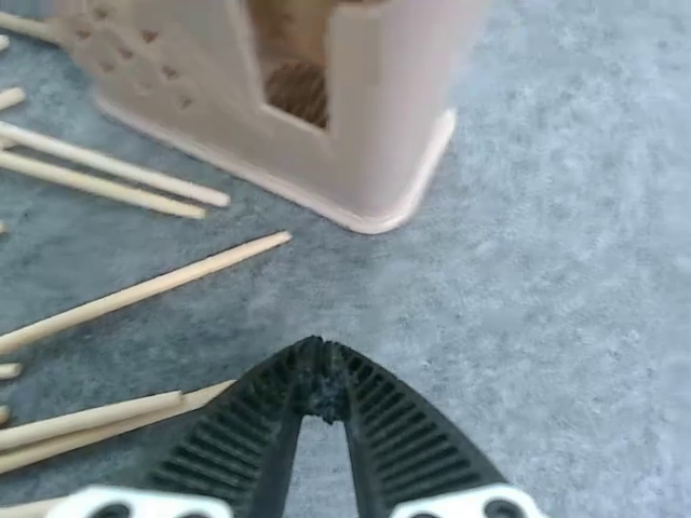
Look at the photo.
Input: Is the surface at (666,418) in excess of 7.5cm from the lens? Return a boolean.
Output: true
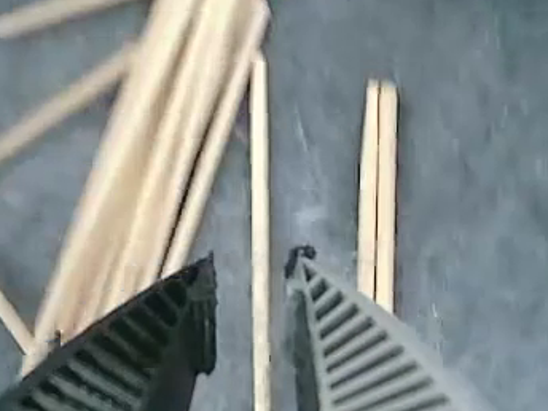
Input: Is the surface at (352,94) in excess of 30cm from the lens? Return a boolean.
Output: false
